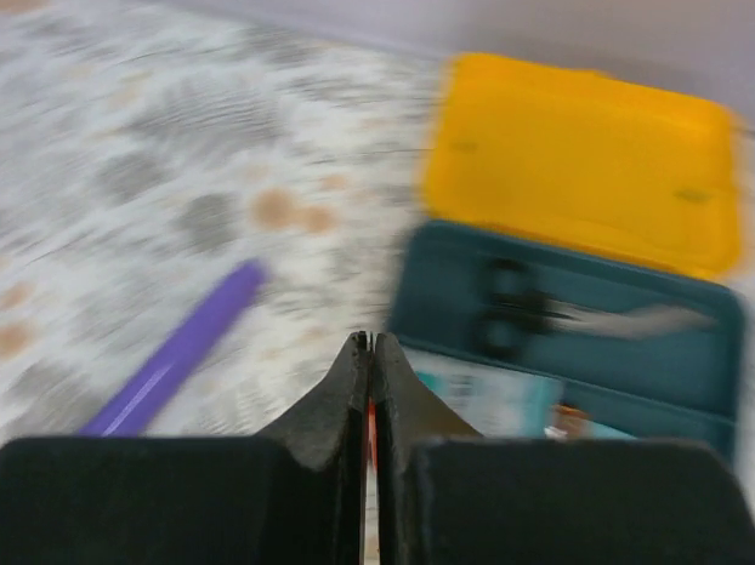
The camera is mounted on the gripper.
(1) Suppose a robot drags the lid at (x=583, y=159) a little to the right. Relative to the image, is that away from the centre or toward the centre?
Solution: away from the centre
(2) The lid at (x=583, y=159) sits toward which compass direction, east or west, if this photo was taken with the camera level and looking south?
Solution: west
